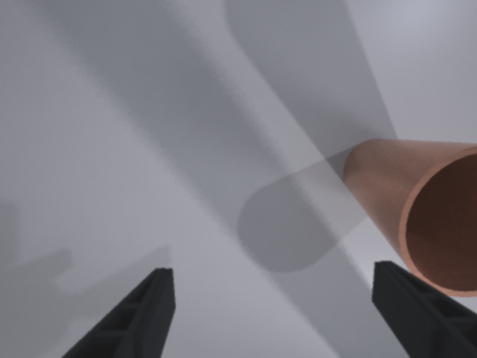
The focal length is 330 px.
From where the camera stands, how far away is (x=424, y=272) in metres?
0.154

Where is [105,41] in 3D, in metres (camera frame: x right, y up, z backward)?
(-0.092, 0.095, -0.230)

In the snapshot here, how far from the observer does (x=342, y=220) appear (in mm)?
260

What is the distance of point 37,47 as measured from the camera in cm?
23.2

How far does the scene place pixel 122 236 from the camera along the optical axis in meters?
0.265

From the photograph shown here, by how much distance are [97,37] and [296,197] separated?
18.4 centimetres

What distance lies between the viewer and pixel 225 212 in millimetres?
259

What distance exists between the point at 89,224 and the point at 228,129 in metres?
0.134

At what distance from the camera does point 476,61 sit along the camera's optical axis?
231mm

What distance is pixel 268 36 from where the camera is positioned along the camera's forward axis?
228 millimetres

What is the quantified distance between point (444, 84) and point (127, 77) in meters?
0.231

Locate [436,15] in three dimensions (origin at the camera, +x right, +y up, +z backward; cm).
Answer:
(14.0, 11.5, -22.4)

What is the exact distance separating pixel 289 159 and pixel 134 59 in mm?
133

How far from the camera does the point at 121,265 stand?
0.888ft

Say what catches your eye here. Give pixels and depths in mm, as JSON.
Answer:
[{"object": "cup", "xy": [457, 208], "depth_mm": 191}]
